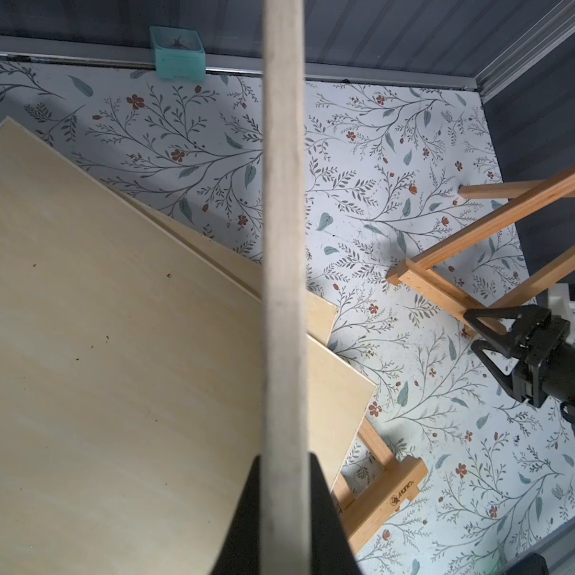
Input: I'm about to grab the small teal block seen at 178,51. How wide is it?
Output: Approximately 0.058 meters
